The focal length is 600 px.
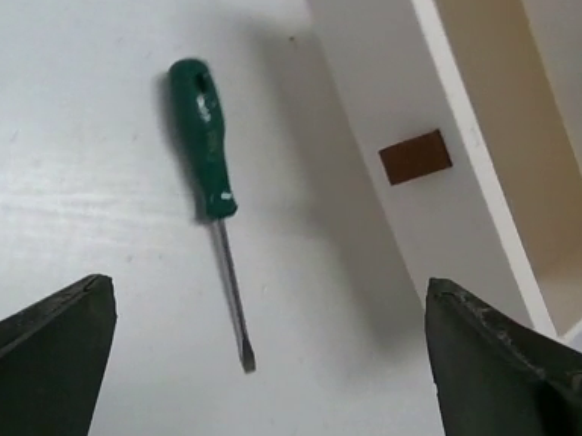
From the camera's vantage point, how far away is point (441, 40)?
288 mm

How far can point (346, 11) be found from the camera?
1.045ft

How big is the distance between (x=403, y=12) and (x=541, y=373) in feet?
0.783

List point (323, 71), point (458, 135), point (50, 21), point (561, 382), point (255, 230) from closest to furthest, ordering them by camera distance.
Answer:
point (561, 382) < point (458, 135) < point (50, 21) < point (255, 230) < point (323, 71)

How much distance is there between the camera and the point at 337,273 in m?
0.422

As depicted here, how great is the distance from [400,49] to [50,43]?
0.643 ft

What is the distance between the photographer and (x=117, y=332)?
338mm

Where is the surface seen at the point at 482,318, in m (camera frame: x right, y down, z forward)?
(0.036, 0.019, 0.111)

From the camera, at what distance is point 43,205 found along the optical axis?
1.066 feet

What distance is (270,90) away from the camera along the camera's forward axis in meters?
0.410

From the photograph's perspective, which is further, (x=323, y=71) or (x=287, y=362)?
(x=323, y=71)

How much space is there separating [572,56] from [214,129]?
0.201m

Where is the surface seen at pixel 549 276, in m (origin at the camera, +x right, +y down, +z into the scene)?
(0.162, 0.037, 0.372)

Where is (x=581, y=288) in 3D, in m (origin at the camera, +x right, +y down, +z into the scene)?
(0.169, 0.041, 0.345)

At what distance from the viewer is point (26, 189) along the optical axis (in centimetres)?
32.1

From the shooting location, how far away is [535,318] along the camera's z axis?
0.299 meters

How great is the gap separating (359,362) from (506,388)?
0.340 meters

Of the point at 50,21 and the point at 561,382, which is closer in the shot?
the point at 561,382

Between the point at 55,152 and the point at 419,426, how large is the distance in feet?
1.049

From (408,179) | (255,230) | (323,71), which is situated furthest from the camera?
(323,71)

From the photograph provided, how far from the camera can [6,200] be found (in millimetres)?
315

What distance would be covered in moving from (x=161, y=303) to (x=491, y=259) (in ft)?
0.619

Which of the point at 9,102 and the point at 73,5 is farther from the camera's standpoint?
the point at 73,5
